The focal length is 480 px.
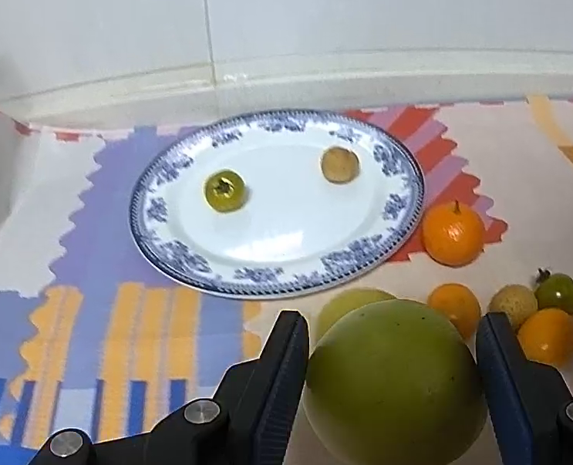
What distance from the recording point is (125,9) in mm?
378

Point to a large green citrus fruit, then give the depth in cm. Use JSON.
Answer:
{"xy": [395, 388], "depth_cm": 9.5}

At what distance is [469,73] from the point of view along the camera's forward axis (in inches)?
16.25

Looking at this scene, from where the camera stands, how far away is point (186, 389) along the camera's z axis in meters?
0.241

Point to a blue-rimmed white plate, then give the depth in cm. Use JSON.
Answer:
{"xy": [273, 264], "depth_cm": 29.7}

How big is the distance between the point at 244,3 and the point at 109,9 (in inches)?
4.97

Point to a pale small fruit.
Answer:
(510, 301)

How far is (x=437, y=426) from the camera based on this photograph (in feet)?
0.308

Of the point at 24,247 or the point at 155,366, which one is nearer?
the point at 155,366

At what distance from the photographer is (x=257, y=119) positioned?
42.6cm

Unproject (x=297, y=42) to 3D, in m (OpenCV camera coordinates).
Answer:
(0.005, -0.172, 0.407)

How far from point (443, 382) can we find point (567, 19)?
17.81 inches

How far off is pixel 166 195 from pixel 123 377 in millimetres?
153

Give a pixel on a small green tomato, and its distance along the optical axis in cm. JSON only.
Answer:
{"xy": [225, 192], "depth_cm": 33.8}

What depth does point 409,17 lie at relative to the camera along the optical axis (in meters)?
0.391

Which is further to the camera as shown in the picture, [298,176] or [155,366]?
[298,176]

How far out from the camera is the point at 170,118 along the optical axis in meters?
0.435

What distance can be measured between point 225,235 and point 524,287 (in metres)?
0.196

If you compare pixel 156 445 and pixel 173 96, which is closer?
pixel 156 445

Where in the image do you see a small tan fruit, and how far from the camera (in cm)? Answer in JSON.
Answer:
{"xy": [338, 165], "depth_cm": 34.7}

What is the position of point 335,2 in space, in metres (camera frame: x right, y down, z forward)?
(0.036, -0.202, 0.382)

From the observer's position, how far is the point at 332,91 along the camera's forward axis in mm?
424
